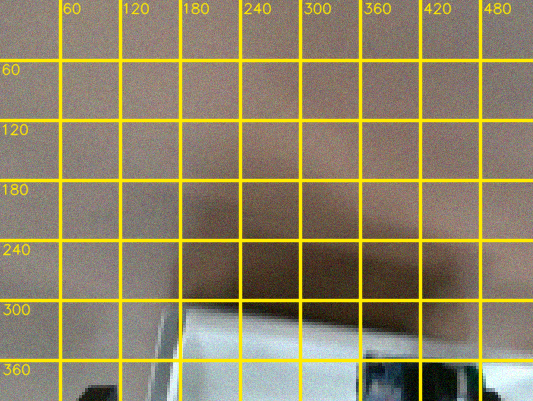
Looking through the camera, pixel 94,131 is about 14.6 inches away.
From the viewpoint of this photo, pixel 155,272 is 19.0 inches away.
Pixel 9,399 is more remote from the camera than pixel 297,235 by 10.9 inches.
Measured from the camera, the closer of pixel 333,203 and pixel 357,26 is pixel 357,26.
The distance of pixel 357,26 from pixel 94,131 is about 6.9 inches.
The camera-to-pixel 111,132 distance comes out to 14.5 inches.
